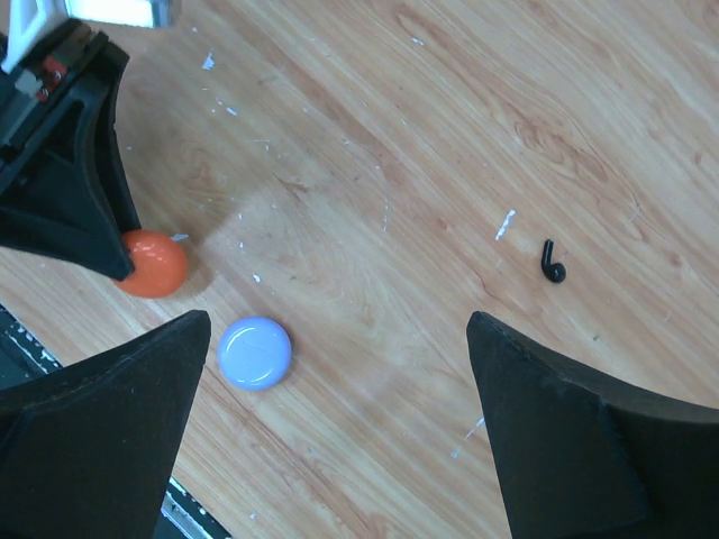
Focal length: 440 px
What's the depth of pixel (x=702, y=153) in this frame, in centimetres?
~34.0 cm
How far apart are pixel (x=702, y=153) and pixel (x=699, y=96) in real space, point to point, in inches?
~1.8 in
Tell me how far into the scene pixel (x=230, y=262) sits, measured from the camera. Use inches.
~12.3 in
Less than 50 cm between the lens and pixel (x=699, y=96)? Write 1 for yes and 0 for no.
1
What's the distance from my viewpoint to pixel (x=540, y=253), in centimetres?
~32.6 cm
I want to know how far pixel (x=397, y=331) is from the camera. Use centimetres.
~31.6 cm
